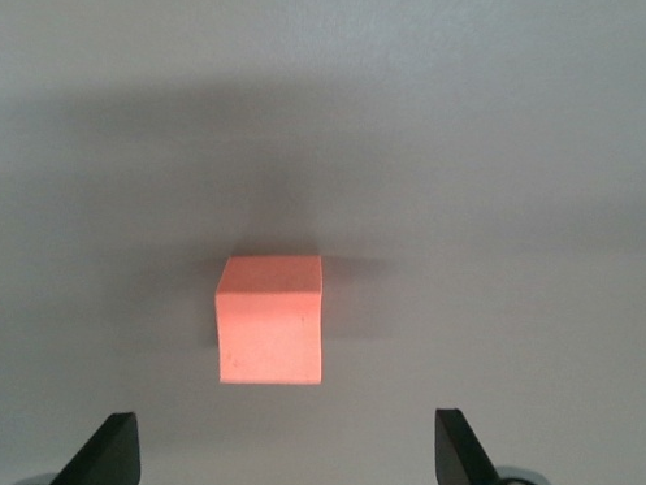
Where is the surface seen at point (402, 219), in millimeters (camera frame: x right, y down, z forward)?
(52, -15, 331)

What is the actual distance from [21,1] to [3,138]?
0.082 m

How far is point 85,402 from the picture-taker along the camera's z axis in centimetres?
37.5

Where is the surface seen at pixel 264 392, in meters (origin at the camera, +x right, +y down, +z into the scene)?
(-0.043, 0.111, 0.375)

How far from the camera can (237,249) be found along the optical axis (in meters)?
0.337

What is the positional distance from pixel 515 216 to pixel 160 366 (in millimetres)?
270

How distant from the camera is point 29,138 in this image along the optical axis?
1.016 feet

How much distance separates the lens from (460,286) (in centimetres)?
34.8

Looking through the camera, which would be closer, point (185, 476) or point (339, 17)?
point (339, 17)

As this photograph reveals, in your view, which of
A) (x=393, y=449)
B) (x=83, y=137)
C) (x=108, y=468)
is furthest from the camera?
(x=393, y=449)

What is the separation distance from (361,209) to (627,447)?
289mm

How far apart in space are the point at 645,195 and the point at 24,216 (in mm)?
408

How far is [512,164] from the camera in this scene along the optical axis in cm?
32.0

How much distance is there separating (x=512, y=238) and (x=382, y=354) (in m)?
0.122

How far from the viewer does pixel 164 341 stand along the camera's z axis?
35.9 centimetres

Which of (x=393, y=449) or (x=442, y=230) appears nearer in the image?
(x=442, y=230)

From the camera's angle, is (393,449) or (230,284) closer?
(230,284)

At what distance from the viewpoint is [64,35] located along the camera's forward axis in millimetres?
289

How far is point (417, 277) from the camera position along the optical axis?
0.346 m

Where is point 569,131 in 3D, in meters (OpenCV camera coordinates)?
(0.155, -0.069, 0.313)

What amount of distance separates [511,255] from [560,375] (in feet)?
0.350

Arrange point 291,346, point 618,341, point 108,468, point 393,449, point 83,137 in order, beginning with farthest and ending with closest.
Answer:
point 393,449 > point 618,341 > point 83,137 > point 291,346 > point 108,468

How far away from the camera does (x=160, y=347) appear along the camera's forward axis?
36.1cm
